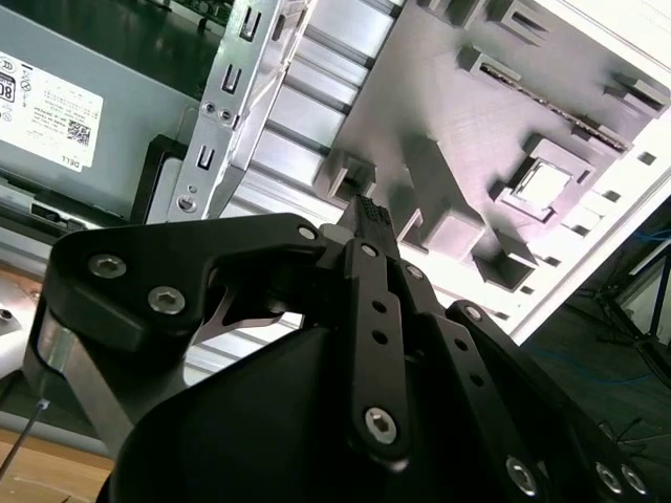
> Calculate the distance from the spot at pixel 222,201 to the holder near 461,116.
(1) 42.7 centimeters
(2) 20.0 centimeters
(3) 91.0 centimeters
(2)
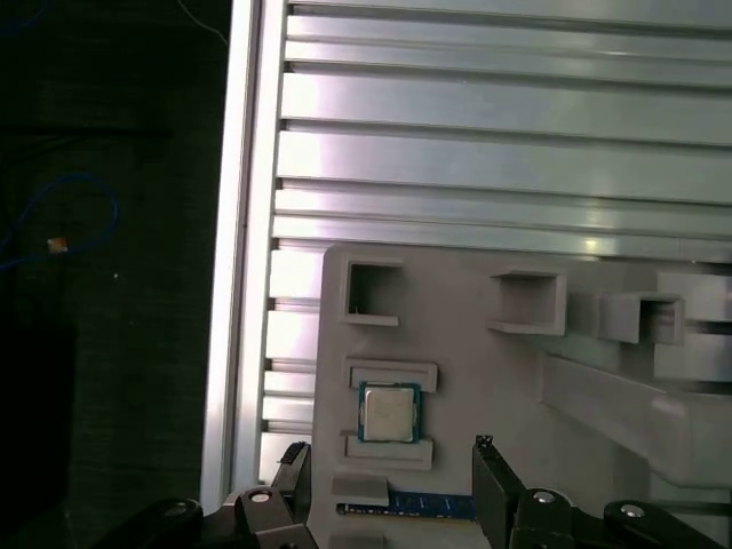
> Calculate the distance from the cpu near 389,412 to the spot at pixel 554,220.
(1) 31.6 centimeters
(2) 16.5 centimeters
(2)
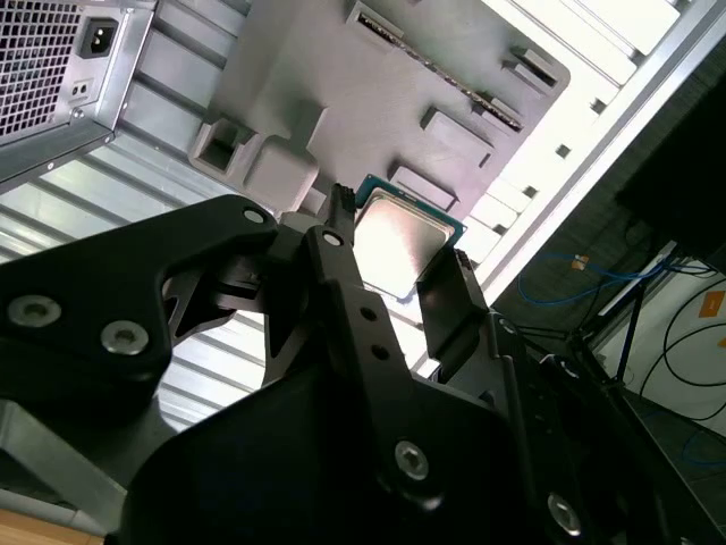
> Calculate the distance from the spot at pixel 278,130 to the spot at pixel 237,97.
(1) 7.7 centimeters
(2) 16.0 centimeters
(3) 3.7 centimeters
(3)
